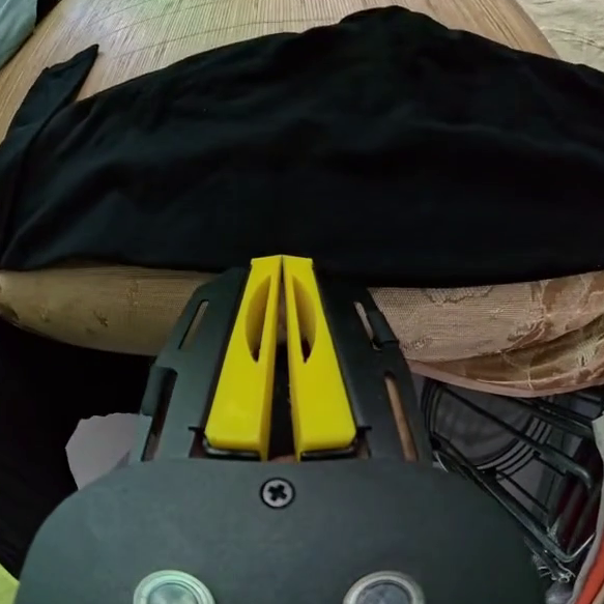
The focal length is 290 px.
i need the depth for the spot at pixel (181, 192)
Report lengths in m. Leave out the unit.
0.202
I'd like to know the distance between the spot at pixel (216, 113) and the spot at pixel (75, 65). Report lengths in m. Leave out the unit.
0.310
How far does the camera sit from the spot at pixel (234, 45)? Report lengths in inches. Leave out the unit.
8.2
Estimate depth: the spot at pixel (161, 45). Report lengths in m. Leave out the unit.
0.240
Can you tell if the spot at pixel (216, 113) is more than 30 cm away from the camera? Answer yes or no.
No
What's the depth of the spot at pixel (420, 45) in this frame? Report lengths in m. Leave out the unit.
0.190
